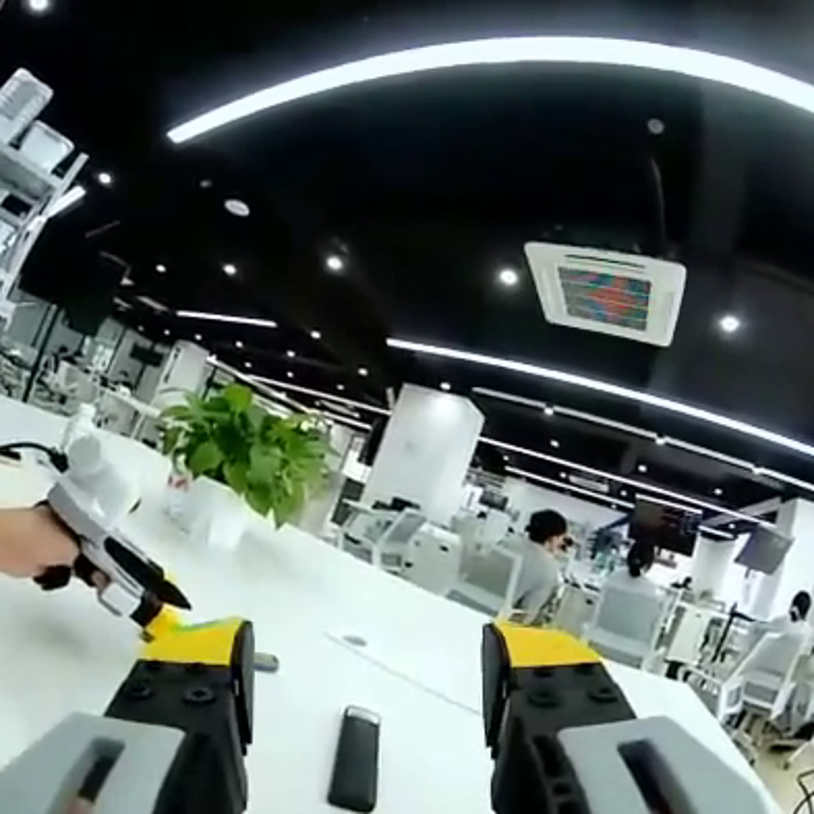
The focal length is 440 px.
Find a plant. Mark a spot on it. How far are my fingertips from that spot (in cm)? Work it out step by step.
Where the fingertips would meet: pixel (394, 610), depth ~ 12.8 cm
Plant: pixel (268, 456), depth ~ 78.1 cm
Ahead = object depth - fingertip depth = 78.1 - 12.8 = 65.3 cm
Right of the fingertips ~ -17.5 cm
Down from the fingertips ~ -1.1 cm
Distance = sqrt(ahead**2 + right**2 + down**2) = sqrt(65.3**2 + (-17.5)**2 + (-1.1)**2) = 67.6 cm
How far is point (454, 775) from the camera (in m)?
0.309
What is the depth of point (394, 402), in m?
5.320
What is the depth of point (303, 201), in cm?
322.5
